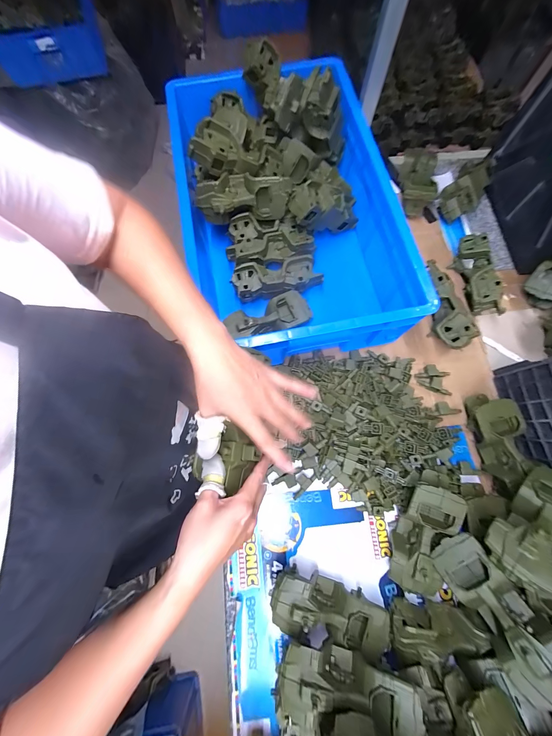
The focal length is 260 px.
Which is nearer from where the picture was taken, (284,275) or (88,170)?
(88,170)

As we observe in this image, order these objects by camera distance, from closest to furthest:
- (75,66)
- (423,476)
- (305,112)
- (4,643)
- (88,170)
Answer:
(4,643) → (88,170) → (423,476) → (305,112) → (75,66)

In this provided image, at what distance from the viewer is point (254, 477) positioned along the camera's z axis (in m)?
0.285

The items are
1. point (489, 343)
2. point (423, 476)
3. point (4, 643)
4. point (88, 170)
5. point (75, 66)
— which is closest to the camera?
point (4, 643)

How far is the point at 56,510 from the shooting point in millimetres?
150

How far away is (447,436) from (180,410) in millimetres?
496

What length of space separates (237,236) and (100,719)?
66.7 centimetres

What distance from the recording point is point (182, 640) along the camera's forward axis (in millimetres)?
1102

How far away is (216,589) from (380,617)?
1.337 m

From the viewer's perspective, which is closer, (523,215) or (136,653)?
(136,653)

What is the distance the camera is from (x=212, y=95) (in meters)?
0.593

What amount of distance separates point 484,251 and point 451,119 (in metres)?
1.306

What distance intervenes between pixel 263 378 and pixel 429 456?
39.4cm

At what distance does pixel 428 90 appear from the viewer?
1277mm

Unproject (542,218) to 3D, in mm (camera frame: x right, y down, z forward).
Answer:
(565, -318, 552)

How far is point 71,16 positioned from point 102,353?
5.969 feet

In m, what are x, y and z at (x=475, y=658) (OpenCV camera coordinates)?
(0.285, 0.414, 0.372)

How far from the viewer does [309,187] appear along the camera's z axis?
1.631 ft

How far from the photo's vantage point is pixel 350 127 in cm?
57.8

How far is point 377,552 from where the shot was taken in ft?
1.536

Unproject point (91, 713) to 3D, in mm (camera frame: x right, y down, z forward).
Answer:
(-142, 264, 200)

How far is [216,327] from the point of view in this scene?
27.2 cm
